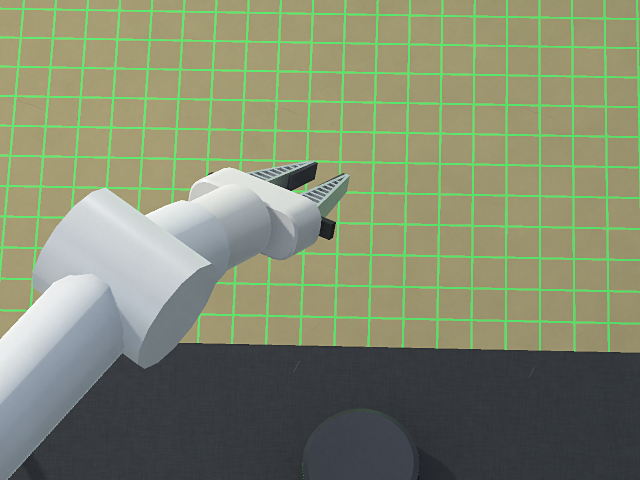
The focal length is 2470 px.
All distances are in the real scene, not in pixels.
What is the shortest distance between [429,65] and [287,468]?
113.6 cm

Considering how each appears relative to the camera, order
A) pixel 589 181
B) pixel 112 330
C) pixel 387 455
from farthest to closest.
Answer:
pixel 589 181 → pixel 387 455 → pixel 112 330

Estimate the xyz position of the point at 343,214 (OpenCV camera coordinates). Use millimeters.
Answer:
(27, -29, 2815)

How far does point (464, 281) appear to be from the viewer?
2.779m

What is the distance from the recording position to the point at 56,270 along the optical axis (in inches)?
55.54

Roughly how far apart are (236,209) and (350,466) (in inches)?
13.55

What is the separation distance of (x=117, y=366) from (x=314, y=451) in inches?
6.80

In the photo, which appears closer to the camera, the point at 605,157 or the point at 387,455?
the point at 387,455

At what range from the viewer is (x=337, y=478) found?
5.843 ft

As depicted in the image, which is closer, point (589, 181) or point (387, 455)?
point (387, 455)

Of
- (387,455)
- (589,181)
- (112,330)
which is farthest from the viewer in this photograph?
(589,181)

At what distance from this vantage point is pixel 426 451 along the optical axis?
1823 millimetres

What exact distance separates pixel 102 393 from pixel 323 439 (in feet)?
0.581

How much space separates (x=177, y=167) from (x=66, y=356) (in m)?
1.474

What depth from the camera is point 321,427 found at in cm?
179.7

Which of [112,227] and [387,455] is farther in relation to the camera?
[387,455]

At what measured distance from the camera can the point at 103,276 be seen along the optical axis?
1.400 m

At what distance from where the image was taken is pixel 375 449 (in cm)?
178.8

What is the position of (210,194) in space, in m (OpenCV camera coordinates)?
(-0.067, -0.028, 1.512)

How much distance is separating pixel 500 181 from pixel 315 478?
3.580 feet

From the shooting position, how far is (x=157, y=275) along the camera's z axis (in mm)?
1396

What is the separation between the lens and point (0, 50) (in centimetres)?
290.6

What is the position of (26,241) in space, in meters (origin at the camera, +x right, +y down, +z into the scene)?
(-0.335, 0.002, 2.813)
